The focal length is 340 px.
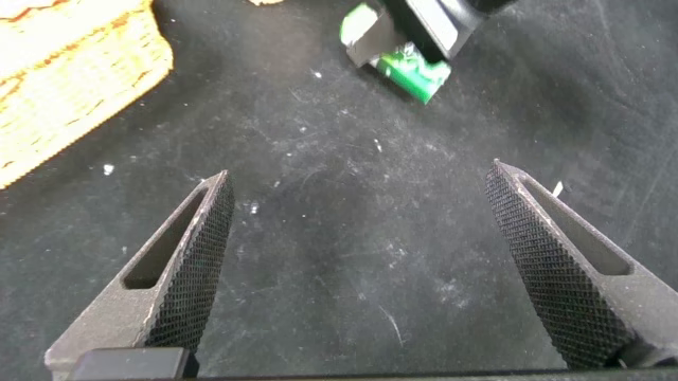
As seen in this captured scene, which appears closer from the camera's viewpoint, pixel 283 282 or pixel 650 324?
pixel 650 324

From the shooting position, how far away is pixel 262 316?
0.197 meters

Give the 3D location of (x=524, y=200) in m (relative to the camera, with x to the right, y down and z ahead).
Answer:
(0.055, 0.003, 0.097)

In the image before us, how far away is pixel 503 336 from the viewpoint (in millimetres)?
217

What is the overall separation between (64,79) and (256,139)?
0.110 meters

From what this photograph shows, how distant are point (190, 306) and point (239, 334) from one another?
4.98 inches

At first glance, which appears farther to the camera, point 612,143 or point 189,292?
point 612,143

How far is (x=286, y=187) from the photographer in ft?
0.752

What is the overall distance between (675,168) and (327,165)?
0.309 metres

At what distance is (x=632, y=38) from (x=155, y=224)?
0.481 m

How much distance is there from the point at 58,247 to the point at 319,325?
0.507ft

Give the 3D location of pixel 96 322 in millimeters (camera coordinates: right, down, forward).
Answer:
(-44, 25, 64)

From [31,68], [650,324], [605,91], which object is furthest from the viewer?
[605,91]

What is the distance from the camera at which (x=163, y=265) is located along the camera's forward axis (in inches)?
3.02

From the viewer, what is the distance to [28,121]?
0.182 meters

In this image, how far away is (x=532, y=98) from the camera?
299 millimetres

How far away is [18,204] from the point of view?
19.5 centimetres

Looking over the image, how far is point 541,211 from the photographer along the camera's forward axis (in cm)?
9.3

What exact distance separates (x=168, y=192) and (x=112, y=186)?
0.108 feet

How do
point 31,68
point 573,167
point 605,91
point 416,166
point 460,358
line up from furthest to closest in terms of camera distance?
1. point 605,91
2. point 573,167
3. point 416,166
4. point 460,358
5. point 31,68

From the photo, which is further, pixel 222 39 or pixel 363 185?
pixel 222 39

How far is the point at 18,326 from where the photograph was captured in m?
0.175

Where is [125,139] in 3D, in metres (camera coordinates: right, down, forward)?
(-0.134, -0.032, 0.220)
